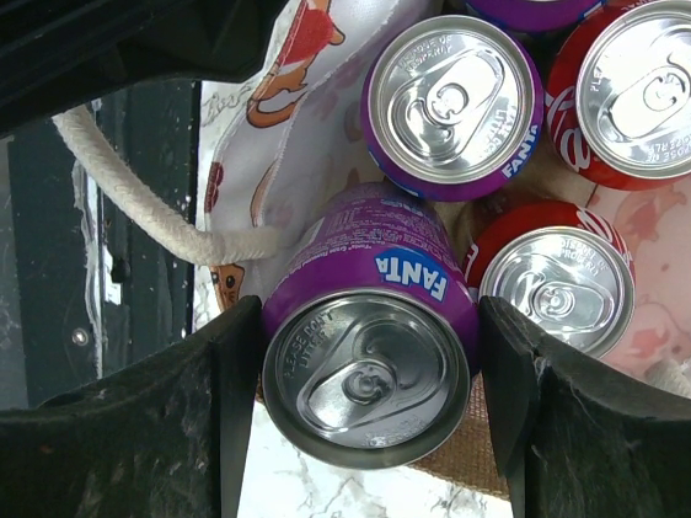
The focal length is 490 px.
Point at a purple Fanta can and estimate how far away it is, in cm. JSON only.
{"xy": [370, 316], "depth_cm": 11.6}
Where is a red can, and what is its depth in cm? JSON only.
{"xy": [652, 89], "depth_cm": 14.8}
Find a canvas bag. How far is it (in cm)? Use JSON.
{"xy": [293, 148], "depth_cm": 17.4}
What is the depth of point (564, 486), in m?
0.08
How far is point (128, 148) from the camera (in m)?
0.30
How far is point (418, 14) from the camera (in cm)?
17.8
